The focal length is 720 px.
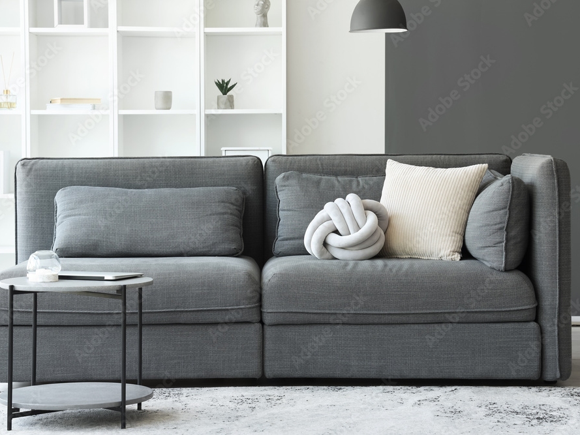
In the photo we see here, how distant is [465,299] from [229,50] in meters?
2.41

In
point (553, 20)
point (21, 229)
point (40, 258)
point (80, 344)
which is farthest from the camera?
point (553, 20)

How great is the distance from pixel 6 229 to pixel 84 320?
1964 mm

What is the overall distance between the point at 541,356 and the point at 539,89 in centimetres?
203

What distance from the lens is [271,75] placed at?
14.4 feet

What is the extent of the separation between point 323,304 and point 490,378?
2.22 feet

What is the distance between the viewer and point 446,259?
285 centimetres

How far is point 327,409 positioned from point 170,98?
94.0 inches

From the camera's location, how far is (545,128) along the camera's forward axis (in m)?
4.18

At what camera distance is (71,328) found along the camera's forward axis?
2618mm

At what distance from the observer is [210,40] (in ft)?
14.3

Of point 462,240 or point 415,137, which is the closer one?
point 462,240

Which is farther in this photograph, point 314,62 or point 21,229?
point 314,62

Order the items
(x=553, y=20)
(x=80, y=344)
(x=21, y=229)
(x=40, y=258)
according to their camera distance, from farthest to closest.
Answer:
1. (x=553, y=20)
2. (x=21, y=229)
3. (x=80, y=344)
4. (x=40, y=258)

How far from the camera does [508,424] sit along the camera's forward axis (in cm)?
225

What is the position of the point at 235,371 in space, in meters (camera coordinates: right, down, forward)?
(-0.20, 0.57, 2.65)

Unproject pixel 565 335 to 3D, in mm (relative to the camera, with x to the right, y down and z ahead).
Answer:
(1014, 435, 2666)

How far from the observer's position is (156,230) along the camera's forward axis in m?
3.06

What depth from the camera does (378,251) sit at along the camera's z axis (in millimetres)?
2858

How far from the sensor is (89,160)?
10.9 ft

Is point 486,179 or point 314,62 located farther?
point 314,62

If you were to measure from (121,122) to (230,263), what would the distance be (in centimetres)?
179

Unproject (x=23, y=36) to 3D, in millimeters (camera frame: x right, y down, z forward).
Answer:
(-1517, -1027, 4061)
